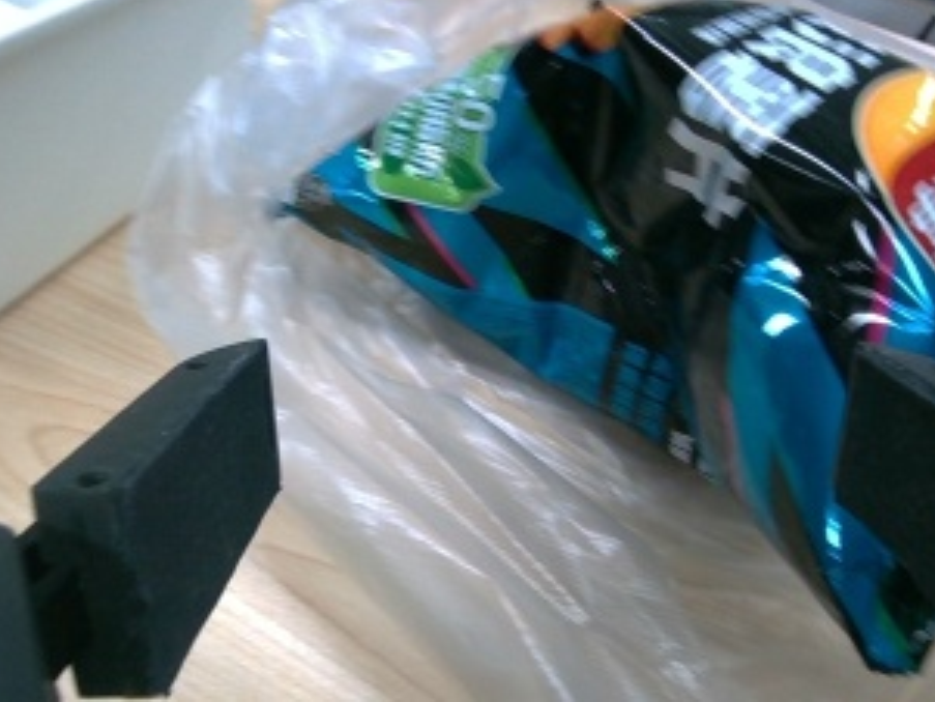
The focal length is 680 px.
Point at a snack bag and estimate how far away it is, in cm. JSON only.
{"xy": [697, 197], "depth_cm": 14.9}
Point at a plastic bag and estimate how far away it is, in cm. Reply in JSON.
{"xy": [601, 632], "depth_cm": 16.6}
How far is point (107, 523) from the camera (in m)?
0.060
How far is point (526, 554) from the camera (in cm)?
17.5
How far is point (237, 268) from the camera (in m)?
0.183
